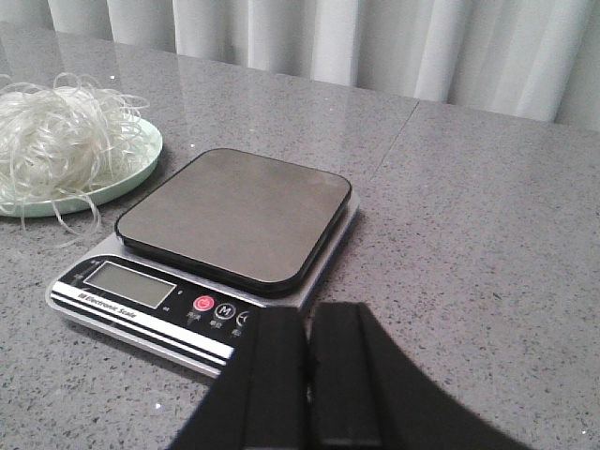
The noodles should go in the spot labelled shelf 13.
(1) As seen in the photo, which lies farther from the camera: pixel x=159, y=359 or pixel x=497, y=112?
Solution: Pixel x=497, y=112
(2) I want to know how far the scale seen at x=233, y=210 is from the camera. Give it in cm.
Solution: 33.5 cm
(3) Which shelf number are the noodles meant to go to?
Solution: The noodles are meant to go to shelf 13.
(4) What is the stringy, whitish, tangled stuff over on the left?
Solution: Thin, translucent noodles
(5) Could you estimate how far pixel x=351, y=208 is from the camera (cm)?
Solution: 36.9 cm
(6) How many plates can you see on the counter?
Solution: One plate
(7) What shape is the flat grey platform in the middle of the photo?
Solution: It is a square-like shape with rounded corners.
